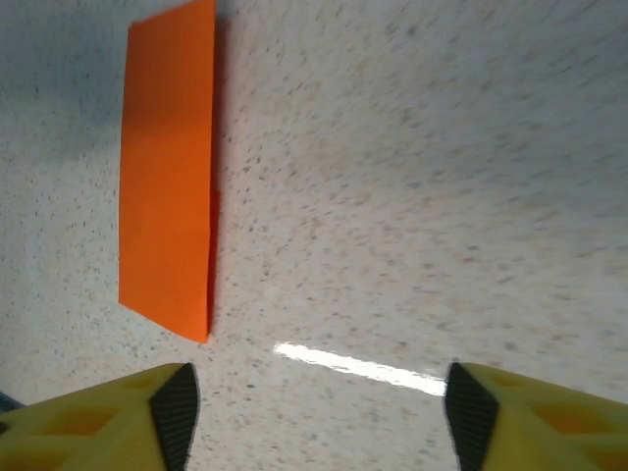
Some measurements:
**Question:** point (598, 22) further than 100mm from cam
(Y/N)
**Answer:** Y

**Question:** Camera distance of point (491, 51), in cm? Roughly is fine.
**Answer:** 16cm

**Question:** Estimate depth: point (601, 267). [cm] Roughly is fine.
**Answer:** 14cm

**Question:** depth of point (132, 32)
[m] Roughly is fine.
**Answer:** 0.26m

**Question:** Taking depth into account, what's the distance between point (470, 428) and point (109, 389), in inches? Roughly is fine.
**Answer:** 3in

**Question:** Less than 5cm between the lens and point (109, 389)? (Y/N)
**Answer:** N

